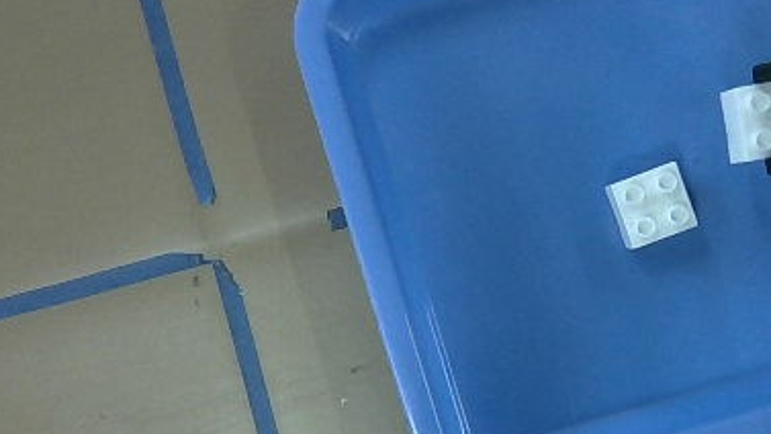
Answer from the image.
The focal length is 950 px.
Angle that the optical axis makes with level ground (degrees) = 85
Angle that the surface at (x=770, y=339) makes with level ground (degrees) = 1
